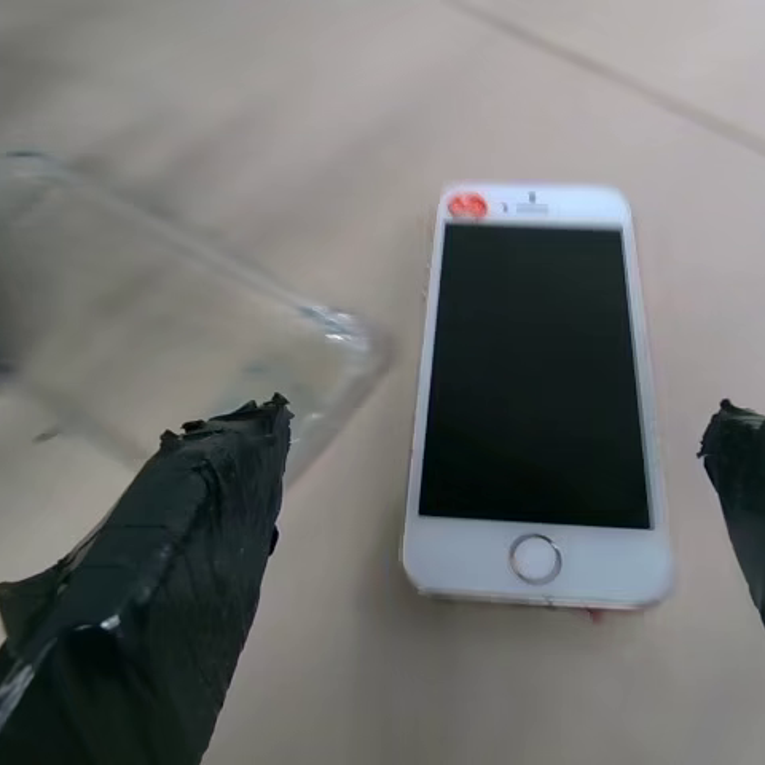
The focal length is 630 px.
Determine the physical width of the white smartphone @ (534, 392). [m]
0.054 metres
